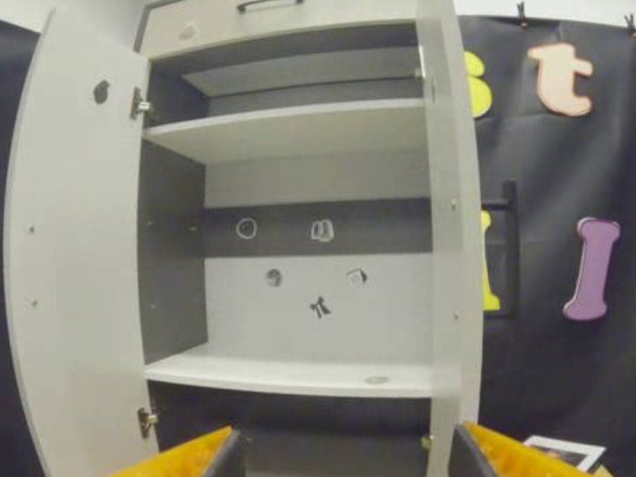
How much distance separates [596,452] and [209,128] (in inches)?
37.29

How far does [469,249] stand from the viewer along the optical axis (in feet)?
0.985

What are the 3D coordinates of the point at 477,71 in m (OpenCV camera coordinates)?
(0.452, -0.556, 1.093)

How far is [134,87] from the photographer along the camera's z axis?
2.095 ft

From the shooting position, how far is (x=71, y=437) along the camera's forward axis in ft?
1.477

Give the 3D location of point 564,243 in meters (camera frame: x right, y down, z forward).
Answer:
(0.628, 0.006, 0.966)

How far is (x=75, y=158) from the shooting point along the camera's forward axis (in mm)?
517

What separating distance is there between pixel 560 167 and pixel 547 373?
2.032 feet

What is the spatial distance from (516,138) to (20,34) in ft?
4.845

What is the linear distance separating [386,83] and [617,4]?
106.5cm

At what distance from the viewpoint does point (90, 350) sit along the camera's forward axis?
0.528 m

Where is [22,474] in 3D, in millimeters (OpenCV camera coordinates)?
(-844, 721, 804)

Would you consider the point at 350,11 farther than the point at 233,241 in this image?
No

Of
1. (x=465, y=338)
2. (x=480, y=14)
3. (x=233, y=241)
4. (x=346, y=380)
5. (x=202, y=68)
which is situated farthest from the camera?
(x=480, y=14)

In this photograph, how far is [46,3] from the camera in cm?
112.5

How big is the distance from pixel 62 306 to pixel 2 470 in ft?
2.744

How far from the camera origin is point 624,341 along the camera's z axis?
35.47 inches

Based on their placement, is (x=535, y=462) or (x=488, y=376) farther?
(x=488, y=376)

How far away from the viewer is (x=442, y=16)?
1.074 ft

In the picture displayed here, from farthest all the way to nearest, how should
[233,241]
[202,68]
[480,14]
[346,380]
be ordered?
[480,14] → [233,241] → [202,68] → [346,380]

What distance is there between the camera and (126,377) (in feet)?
1.972

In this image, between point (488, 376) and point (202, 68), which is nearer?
point (202, 68)

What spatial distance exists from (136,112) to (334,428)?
2.724 ft
